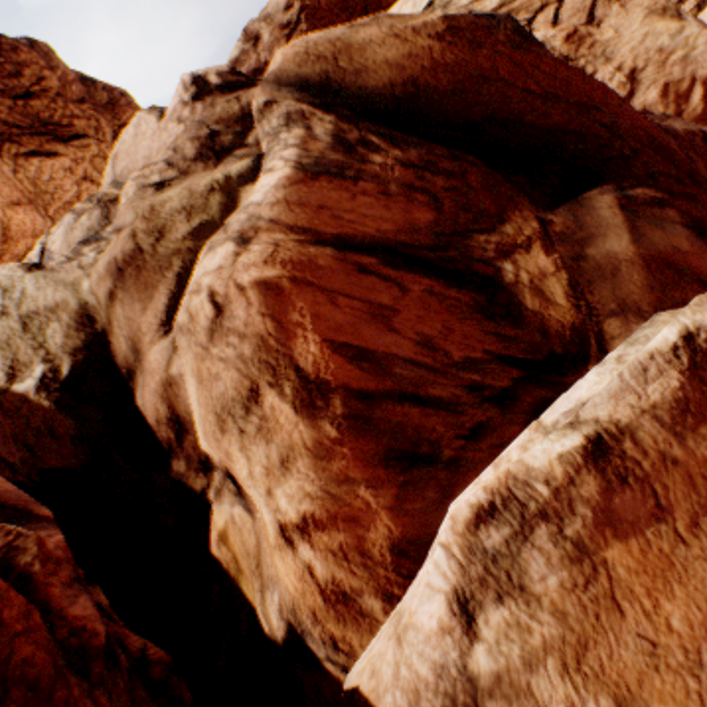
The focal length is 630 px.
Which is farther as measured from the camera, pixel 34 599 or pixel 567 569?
pixel 34 599

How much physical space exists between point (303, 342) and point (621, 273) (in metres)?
4.07

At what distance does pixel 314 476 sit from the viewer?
240 inches

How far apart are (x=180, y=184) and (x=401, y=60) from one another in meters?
4.48

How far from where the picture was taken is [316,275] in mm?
6948

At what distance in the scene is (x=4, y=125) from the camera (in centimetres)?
3193

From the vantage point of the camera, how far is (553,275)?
794cm

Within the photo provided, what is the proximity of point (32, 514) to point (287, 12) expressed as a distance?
6010 centimetres

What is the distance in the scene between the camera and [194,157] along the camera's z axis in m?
12.4

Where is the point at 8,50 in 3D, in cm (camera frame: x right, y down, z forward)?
(-1572, -1416, 3363)

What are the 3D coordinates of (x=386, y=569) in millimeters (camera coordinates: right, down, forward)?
(329, 2000, 5784)

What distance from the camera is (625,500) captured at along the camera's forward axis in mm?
3622

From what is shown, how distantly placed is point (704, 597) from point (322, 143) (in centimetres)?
765

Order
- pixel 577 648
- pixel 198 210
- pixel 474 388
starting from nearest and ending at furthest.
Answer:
pixel 577 648 < pixel 474 388 < pixel 198 210

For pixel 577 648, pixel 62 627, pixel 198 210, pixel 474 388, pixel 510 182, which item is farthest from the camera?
pixel 198 210

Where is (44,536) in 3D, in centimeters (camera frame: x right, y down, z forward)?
(-289, 177, 660)

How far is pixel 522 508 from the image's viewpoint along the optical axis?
3770 millimetres

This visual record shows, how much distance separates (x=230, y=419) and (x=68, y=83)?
34.6m

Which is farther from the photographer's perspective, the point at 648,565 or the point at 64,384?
the point at 64,384

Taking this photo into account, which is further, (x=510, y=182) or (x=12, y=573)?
(x=510, y=182)

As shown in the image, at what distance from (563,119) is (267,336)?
6.08m

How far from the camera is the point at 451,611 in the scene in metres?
3.74

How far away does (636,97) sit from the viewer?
31795 millimetres
